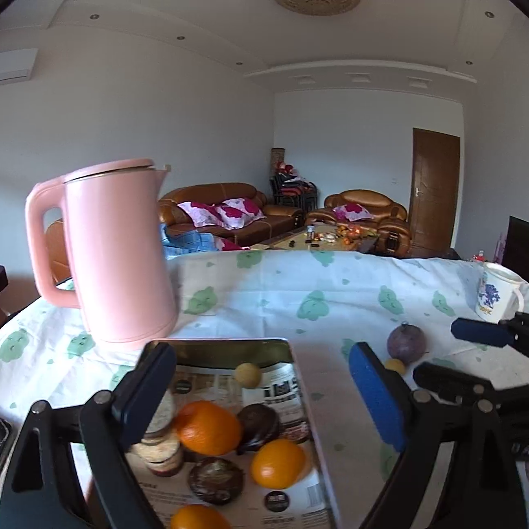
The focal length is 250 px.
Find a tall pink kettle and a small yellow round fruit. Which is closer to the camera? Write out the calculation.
Tall pink kettle: pixel (122, 294), depth ≈ 26.3 cm
Small yellow round fruit: pixel (246, 373), depth ≈ 22.9 cm
Compare the depths: 22.9 < 26.3
Closer to the camera: small yellow round fruit
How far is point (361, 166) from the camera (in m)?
3.759
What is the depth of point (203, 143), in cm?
294.9
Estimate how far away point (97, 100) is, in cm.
155.1
